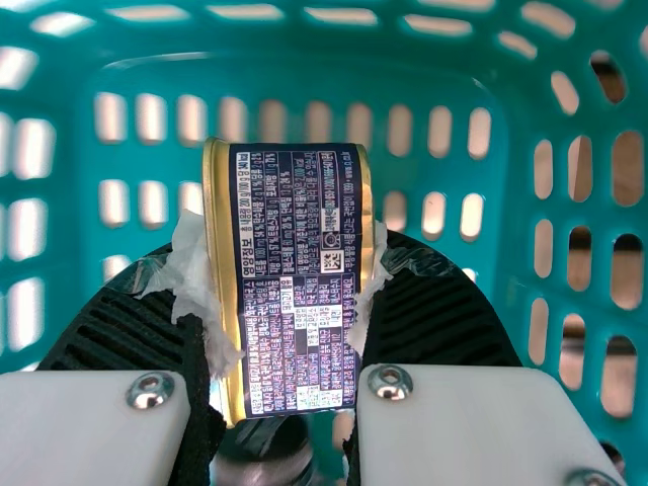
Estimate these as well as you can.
The length of the can at 299,277 is about 8 cm.
Measured across, the can at 299,277 comes to 4 cm.
